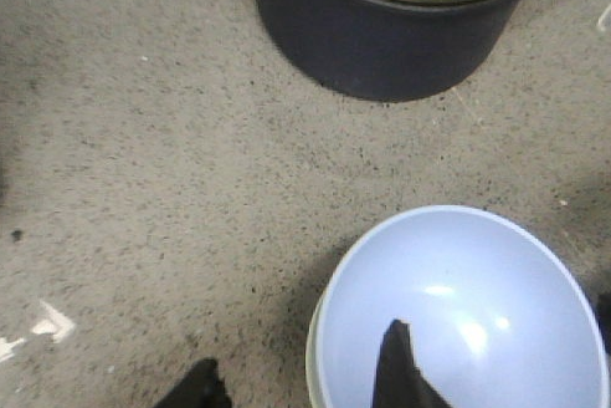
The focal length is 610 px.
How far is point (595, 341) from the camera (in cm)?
27.4
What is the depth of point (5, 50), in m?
0.363
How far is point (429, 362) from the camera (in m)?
0.311
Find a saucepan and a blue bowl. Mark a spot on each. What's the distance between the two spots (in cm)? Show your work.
Saucepan: at (388, 39), depth ≈ 31.9 cm
Blue bowl: at (475, 333), depth ≈ 31.9 cm
Gap in the image plane ≈ 15.9 cm
Depth gap = 31.9 − 31.9 = 0.0 cm
Total distance = √(gap in the image plane² + depth gap²) = √(15.9² + 0.0²) = 15.9 cm
